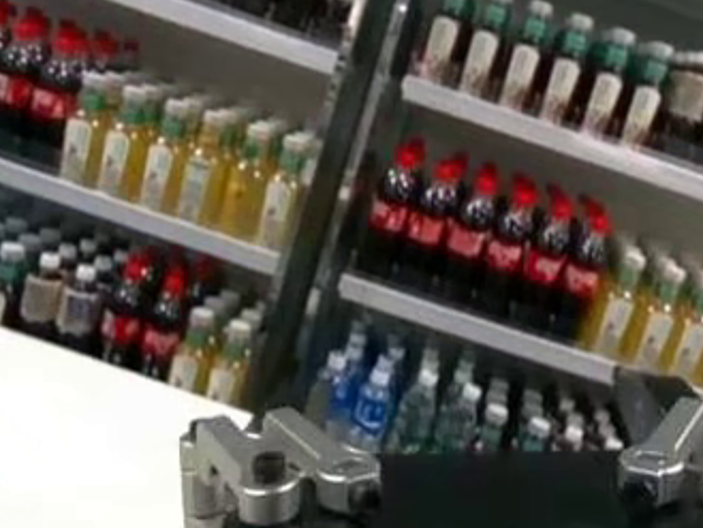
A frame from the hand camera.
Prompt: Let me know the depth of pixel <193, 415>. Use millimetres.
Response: approx. 518 mm

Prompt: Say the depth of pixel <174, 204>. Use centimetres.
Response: approx. 131.1 cm

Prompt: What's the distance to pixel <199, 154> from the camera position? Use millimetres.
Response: approx. 1282 mm

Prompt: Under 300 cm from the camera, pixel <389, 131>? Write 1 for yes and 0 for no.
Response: 1

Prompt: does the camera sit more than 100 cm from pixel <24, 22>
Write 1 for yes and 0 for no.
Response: 1

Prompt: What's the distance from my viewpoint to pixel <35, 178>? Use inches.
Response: approx. 51.4 in

